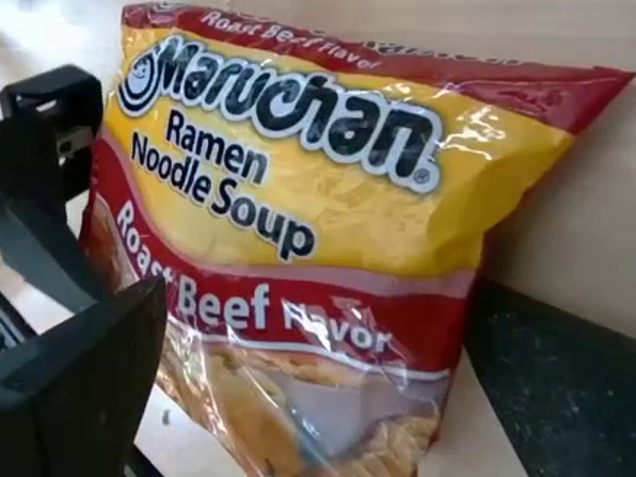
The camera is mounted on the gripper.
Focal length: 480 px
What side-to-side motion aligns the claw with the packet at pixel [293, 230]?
Probably 0.8 cm to the left.

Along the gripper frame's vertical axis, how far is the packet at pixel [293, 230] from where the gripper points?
Jog 1.9 cm up.

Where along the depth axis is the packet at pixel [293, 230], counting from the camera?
Roughly 9.4 cm from the viewpoint.

